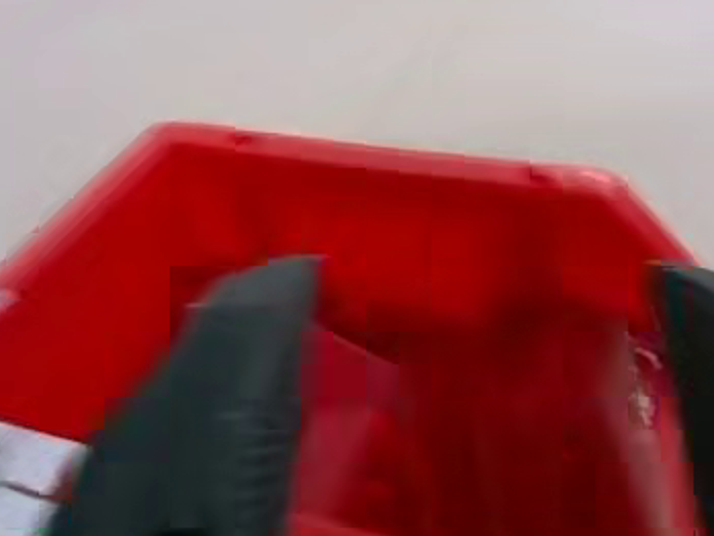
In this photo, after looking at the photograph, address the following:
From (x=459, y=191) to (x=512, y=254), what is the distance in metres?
0.024

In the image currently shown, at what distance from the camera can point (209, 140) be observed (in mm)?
252

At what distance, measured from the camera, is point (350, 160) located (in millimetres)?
235

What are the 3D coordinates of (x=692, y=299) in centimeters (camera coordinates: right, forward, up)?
(3.8, 8.8, -0.4)

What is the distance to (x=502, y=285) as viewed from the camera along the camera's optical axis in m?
0.232

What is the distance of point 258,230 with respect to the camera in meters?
0.259

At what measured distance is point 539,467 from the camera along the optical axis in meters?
0.196

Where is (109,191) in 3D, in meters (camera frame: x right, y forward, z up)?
(-0.072, 0.242, 0.023)

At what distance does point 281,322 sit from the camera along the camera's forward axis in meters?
0.083

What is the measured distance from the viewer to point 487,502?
0.178 metres

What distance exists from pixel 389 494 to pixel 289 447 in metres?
0.124

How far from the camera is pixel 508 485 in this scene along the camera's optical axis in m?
0.194

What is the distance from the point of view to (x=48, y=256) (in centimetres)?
22.2

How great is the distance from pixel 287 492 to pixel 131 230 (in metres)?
0.178

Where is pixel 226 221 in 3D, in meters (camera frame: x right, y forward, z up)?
(-0.041, 0.262, 0.015)
